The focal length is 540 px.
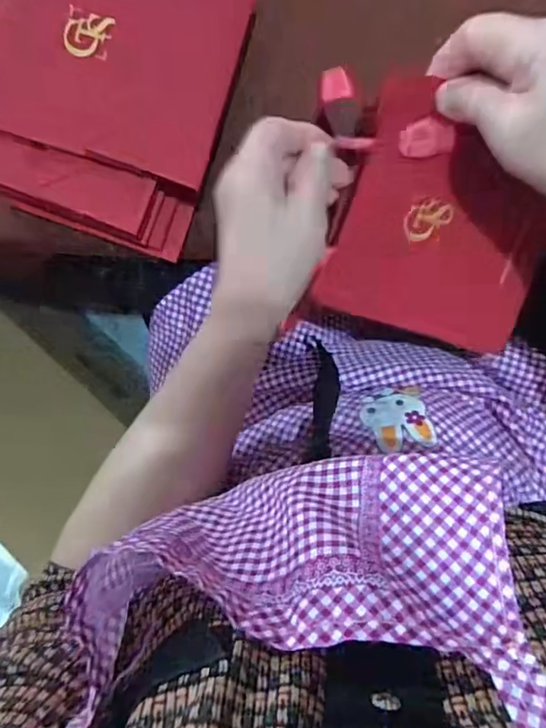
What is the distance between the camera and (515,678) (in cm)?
17.0

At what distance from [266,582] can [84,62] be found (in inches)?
12.32

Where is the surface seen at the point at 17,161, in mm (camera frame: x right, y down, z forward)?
(-157, -126, 344)

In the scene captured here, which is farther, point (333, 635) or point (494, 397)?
point (494, 397)

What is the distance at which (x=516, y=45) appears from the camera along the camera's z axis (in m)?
0.25

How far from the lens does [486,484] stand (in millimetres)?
222

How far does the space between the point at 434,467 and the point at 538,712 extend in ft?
0.32

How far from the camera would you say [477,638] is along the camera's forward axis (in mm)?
185

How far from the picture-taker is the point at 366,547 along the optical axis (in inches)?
8.60

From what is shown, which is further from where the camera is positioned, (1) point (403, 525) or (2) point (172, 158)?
(2) point (172, 158)

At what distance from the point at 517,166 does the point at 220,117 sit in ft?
0.58

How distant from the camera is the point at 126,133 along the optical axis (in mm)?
335

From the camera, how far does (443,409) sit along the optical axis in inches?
14.12

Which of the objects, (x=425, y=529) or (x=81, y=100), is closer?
(x=425, y=529)

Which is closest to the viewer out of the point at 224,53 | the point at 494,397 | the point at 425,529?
the point at 425,529

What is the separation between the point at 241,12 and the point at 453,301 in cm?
22.0

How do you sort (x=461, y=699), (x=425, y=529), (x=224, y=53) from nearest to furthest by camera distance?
(x=461, y=699), (x=425, y=529), (x=224, y=53)

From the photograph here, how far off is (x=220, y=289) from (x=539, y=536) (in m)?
0.20

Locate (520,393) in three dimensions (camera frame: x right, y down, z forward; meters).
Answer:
(0.184, 0.022, 0.392)

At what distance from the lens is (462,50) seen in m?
0.27

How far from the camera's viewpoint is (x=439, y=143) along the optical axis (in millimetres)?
303

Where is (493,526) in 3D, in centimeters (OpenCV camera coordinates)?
(8.8, 6.4, 21.0)

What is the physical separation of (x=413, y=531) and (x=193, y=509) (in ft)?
0.40
